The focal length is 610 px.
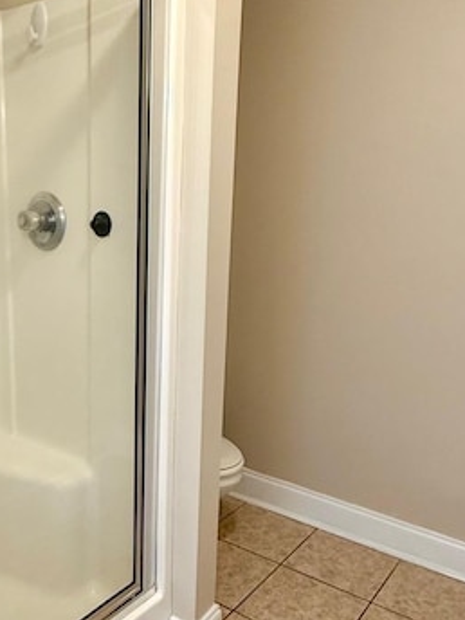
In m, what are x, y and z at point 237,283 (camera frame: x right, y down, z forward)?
(0.00, -0.10, 2.45)

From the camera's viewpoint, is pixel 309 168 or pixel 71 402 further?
pixel 309 168

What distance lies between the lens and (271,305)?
7.83ft

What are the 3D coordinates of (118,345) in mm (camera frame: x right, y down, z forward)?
(-321, 97, 1614)

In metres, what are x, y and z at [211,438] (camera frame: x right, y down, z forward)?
(-0.07, 0.34, 1.59)

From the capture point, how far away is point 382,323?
2180 mm

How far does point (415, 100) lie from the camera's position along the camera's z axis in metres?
2.03

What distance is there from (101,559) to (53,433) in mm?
424

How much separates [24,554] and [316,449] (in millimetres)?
1157

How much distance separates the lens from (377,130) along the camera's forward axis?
2.10 metres

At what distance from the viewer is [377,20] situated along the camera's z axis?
6.75 feet

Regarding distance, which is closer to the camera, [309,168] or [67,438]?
[67,438]

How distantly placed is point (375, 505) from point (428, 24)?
162 cm

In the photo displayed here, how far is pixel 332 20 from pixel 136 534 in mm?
1756

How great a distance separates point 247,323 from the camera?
96.6 inches

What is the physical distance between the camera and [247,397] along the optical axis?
249cm

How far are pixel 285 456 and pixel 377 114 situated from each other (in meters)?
1.30

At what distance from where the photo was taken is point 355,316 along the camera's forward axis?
222 centimetres

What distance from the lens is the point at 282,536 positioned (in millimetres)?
2317

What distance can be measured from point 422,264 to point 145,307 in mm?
1015
